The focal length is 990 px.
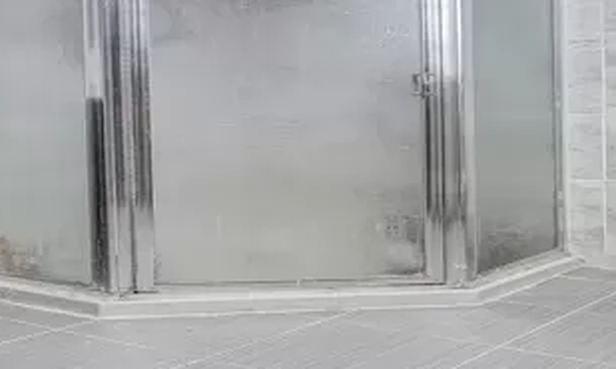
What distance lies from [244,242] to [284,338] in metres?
0.48

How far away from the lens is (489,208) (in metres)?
3.30

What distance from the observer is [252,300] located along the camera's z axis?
295 cm

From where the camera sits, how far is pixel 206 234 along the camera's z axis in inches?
120

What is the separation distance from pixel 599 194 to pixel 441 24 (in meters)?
1.02

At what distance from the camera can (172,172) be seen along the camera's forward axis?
9.85 ft

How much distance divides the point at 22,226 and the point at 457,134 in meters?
1.41

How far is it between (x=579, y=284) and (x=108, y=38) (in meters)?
1.75

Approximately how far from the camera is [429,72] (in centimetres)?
308

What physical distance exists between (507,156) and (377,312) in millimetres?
812

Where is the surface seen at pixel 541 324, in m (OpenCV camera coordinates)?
(0.64, 0.38, 2.81)

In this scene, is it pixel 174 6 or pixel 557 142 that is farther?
pixel 557 142

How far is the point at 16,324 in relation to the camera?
2.83m

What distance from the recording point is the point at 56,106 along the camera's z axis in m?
3.06

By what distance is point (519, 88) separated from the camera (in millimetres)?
3471

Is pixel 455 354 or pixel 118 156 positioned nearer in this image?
pixel 455 354

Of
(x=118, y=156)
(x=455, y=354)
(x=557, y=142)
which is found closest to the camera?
(x=455, y=354)

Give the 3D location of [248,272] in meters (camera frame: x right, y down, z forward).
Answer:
(-0.18, 0.26, 3.04)

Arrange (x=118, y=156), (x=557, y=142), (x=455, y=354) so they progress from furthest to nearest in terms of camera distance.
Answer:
(x=557, y=142), (x=118, y=156), (x=455, y=354)

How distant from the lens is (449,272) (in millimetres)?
3085

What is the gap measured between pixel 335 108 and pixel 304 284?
1.80ft

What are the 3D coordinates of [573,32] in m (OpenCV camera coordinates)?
(0.98, -0.56, 3.67)
